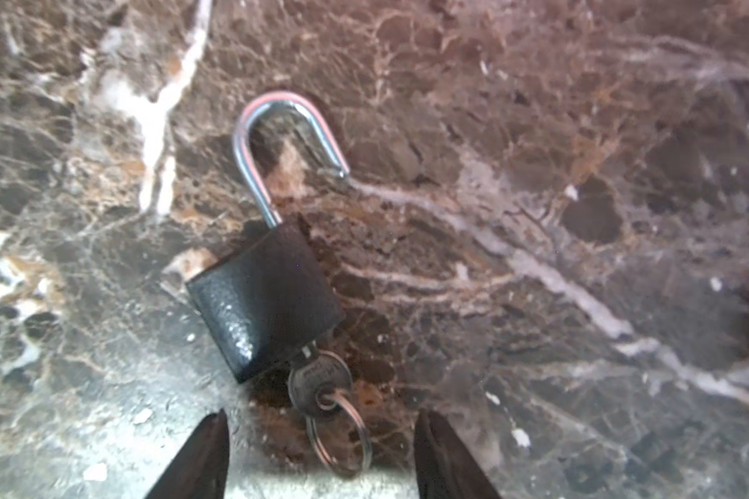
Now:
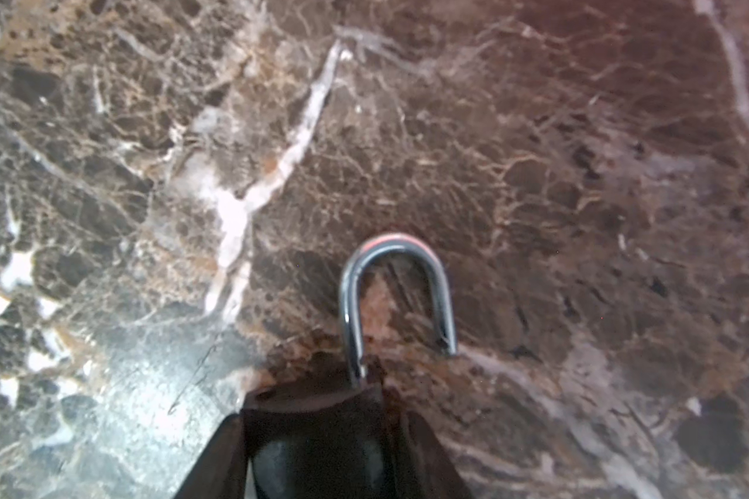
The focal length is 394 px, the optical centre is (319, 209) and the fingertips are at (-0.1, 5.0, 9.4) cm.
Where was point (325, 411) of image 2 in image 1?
[251, 252]
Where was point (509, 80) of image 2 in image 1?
out of view
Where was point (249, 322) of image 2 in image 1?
[182, 209]
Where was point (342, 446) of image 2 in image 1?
[276, 276]
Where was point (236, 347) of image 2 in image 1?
[174, 234]
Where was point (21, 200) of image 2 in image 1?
out of view
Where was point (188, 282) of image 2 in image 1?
[121, 186]
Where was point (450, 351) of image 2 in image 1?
[361, 193]
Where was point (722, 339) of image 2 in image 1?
[582, 131]
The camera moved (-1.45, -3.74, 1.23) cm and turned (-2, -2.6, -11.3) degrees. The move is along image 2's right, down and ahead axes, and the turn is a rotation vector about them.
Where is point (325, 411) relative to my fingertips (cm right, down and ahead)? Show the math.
Match in image 1: (251, 252)
Lens distortion: small
With the camera's turn undone = (251, 252) rotated by (2, 2.6, 11.3) degrees = (264, 226)
Shift in y = 226 - 411 = -185 px
Pixels from centre = 226 - 209 = 17 px
Depth = (focal length · move down - pixels from centre · move ahead) / shift = (394 · (-3.74) - 17 · 1.23) / (-185) = (-1473.56 - 20.91) / (-185) = -1494.47 / (-185) = 8.1 cm
Right of the camera ≈ 0.1 cm
Down from the camera ≈ 3.9 cm
From the fingertips = (right, down, depth) - fingertips = (0.1, 3.9, 8.1) - (-0.1, 5.0, 9.4) = (0.2, -1.1, -1.3) cm
Between the fingers? maybe
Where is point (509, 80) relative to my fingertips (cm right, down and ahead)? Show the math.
Match in image 1: out of view, so can't triangulate
Depth by eye ≈ 9.4 cm
Right of the camera ≈ 4.5 cm
Down from the camera ≈ -2.9 cm
From the fingertips = (right, down, depth) - fingertips = (4.5, -2.9, 9.4) - (-0.1, 5.0, 9.4) = (4.6, -7.9, 0.0) cm
Between the fingers? no
